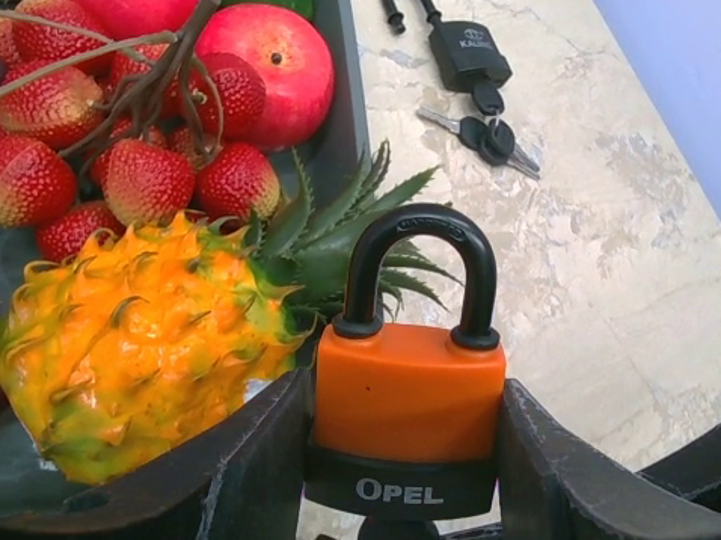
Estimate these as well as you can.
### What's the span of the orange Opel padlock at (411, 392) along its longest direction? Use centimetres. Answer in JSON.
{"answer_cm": 7.0}

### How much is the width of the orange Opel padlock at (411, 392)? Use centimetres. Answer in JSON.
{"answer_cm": 4.1}

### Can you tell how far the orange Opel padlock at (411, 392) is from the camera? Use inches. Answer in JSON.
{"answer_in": 5.0}

